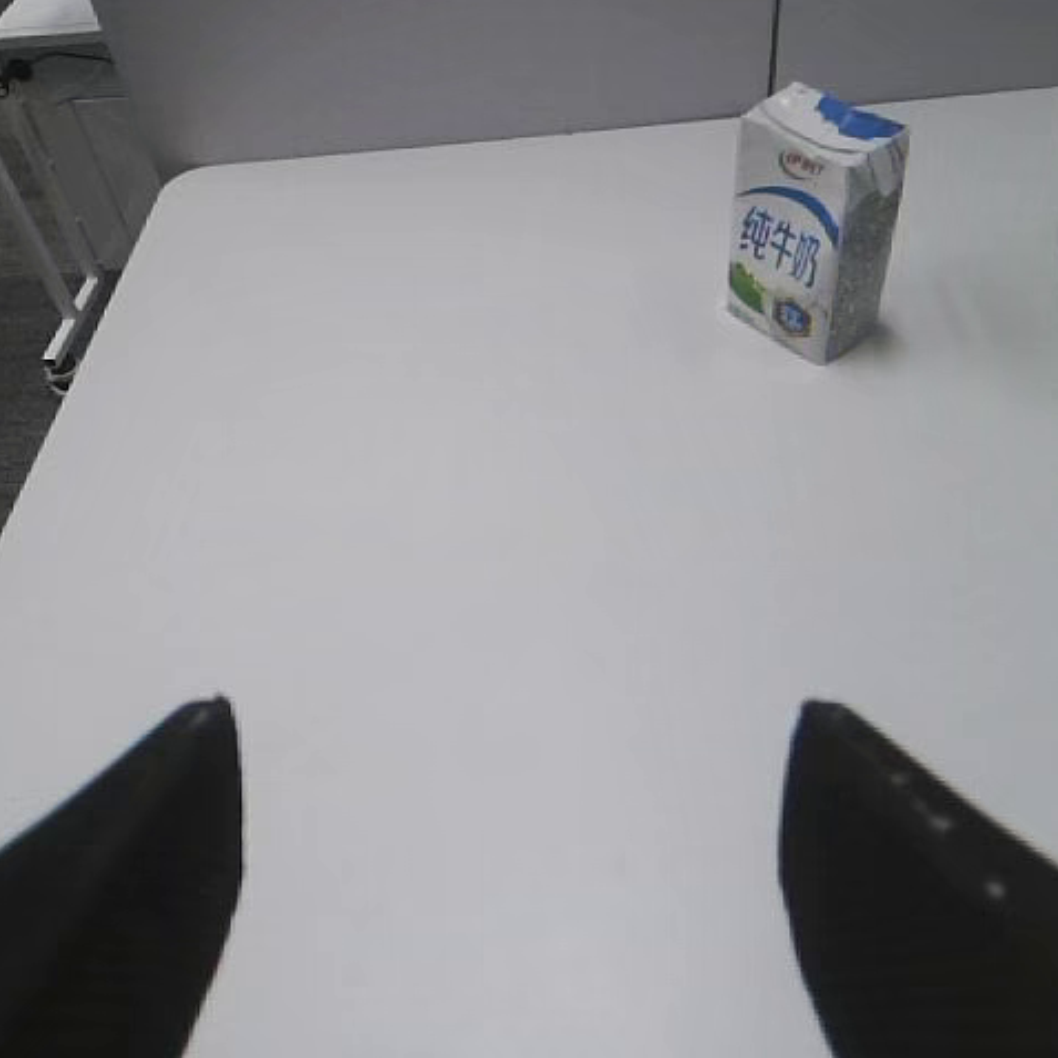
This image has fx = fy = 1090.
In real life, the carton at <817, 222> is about 110 millimetres long.
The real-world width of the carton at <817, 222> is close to 67 millimetres.
